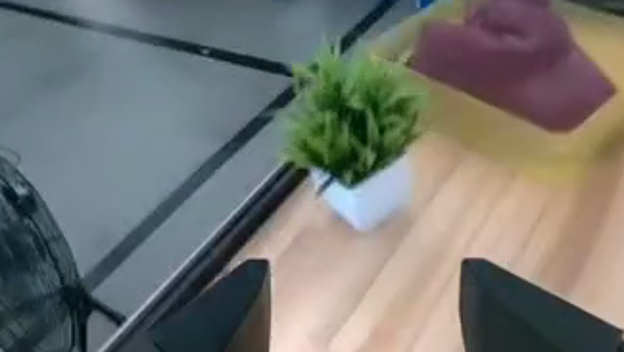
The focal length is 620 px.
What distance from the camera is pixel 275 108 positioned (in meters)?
2.342

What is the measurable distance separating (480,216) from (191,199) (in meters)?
1.576

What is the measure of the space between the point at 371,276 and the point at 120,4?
3.219m

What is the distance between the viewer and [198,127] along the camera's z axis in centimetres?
234.5

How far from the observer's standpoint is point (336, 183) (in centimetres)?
52.4

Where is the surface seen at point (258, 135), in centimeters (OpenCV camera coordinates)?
(-19.3, -14.3, 222.6)

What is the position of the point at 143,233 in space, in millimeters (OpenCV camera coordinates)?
(-533, 182, 1955)

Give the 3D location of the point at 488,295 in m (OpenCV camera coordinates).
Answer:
(0.026, 0.017, 0.090)

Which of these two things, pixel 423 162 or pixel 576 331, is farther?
pixel 423 162

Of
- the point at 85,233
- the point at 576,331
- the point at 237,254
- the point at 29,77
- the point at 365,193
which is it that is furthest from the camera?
the point at 29,77

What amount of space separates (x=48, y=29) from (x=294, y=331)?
3263 mm

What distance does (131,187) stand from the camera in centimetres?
215.6

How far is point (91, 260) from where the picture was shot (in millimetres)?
1916

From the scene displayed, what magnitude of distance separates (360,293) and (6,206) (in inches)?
43.80

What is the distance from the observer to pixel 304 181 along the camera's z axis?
0.639 m

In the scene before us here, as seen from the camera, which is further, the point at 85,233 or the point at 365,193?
the point at 85,233

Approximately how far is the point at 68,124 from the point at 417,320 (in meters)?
2.348

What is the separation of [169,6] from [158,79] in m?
0.729

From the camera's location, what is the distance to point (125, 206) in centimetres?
207.8

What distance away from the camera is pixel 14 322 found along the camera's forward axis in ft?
4.744

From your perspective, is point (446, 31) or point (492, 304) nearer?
point (492, 304)

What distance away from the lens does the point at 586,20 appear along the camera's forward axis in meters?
0.693

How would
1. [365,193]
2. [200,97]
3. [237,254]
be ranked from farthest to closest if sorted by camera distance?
[200,97]
[237,254]
[365,193]
